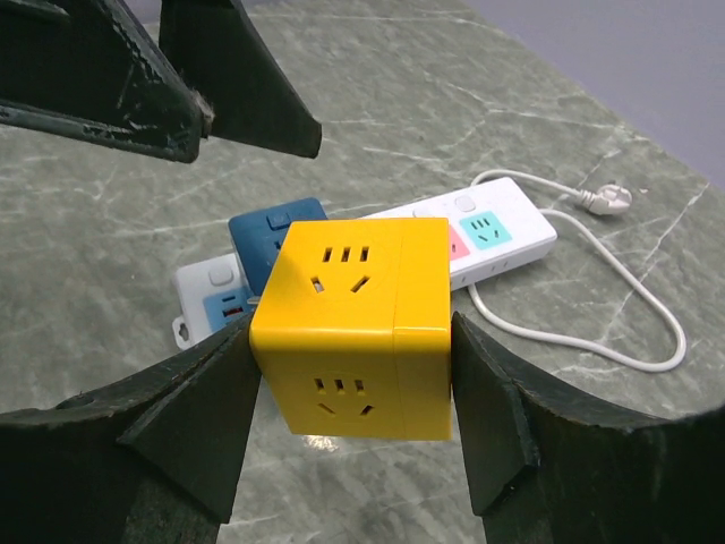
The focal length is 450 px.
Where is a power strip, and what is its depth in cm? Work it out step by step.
Position in the image: (500, 232)
Opposite edges: (451, 192), (477, 282)
Apparent size = sqrt((477 - 451)**2 + (282 - 192)**2) = 94 px
Actual size ~ 8.3 cm
Distance = focal length * actual size / apparent size = 450 * 8.3 / 94 = 39.7 cm
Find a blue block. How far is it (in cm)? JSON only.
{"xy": [257, 231], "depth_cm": 27.0}
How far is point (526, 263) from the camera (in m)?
0.384
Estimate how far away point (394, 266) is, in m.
0.141
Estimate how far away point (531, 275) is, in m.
0.397
